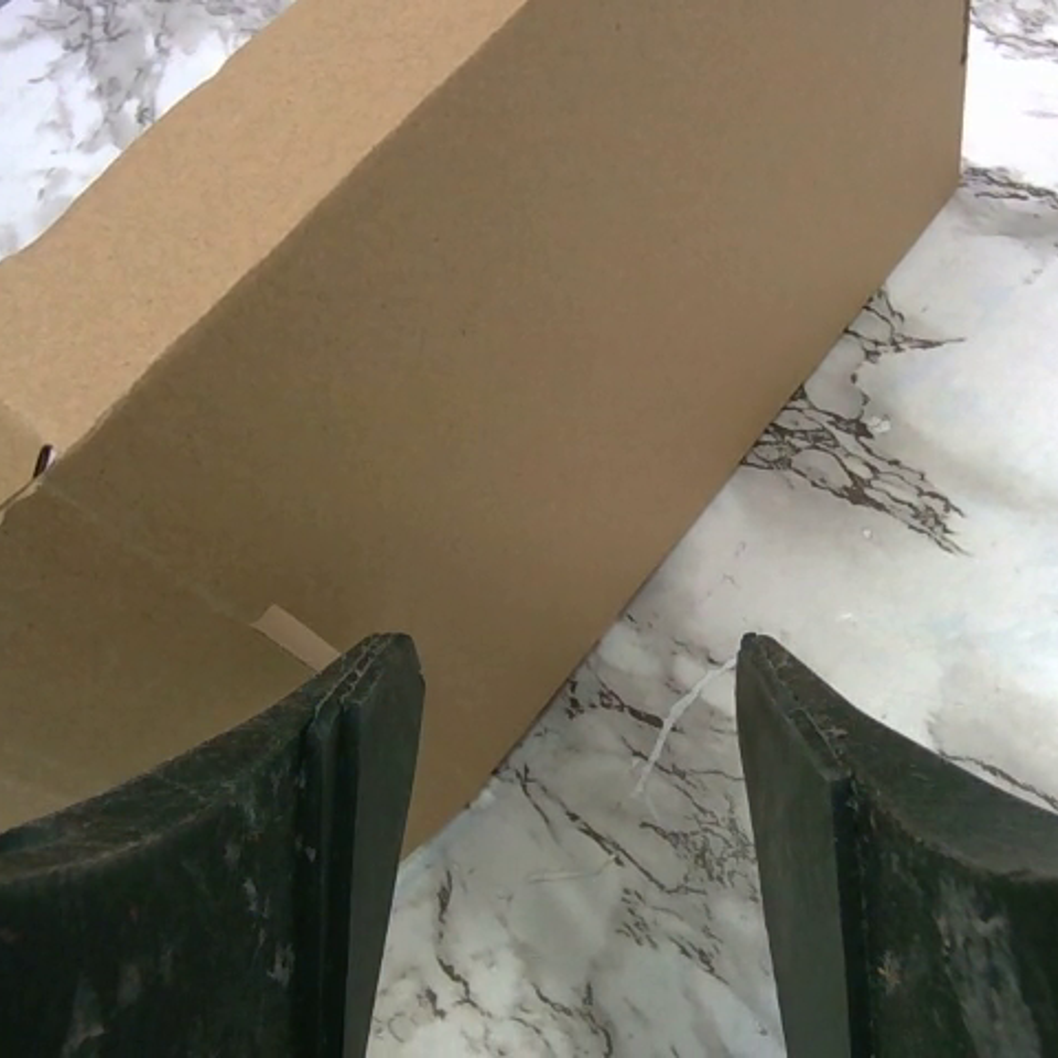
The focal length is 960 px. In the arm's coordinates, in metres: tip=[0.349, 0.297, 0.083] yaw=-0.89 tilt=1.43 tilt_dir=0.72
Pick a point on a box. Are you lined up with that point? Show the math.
Box: pixel (358, 391)
Where the gripper would land, going straight down: (666, 782)
Offset right in the image ≈ -0.017 m
Offset up in the image ≈ 0.022 m
Image right, in the arm's axes = (cos(yaw), sin(yaw)) = (cos(-0.89), sin(-0.89)) = (0.629, -0.777)
Image up, in the arm's axes = (-sin(yaw), cos(yaw)) = (0.777, 0.629)
Move = offset right × image right + offset up × image up = -0.017 × (0.629, -0.777) + 0.022 × (0.777, 0.629) = (0.006, 0.027) m
Goal = tip + move = (0.349, 0.297) + (0.006, 0.027) = (0.355, 0.324) m
Length of the move = √(0.006² + 0.027²) = 0.028 m
Lined up (within 0.02 m)? 0.028 ≥ 0.02, so no
